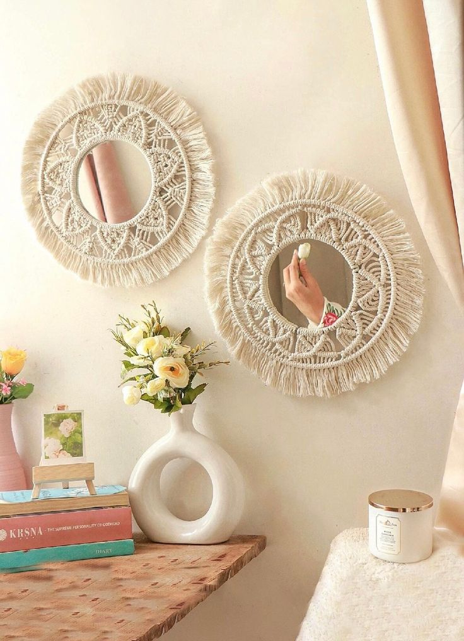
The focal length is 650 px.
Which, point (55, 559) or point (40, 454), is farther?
point (40, 454)

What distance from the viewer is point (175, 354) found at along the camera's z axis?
4.68ft

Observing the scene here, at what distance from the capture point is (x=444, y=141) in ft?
3.96

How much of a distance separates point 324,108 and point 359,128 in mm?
88

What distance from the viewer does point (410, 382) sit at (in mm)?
1403

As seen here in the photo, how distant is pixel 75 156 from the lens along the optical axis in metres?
1.57

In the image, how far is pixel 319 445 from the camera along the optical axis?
4.76 feet

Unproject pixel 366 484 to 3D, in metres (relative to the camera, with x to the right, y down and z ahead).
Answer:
(0.29, 0.36, 1.43)

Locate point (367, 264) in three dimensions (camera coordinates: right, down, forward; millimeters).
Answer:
(290, -119, 1397)

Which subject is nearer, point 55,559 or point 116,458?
point 55,559

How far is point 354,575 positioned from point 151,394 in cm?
56

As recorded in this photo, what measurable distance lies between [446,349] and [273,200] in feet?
1.61

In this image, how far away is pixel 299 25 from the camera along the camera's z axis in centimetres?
145

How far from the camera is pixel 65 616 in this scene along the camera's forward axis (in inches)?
41.8

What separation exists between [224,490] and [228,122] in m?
0.82

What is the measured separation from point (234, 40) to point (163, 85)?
0.19 metres

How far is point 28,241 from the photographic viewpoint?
1646 mm

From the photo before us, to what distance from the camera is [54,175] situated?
5.20 feet

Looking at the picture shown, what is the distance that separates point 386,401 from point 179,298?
0.53 m

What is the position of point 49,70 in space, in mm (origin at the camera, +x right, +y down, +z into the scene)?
(-451, -617, 1617)
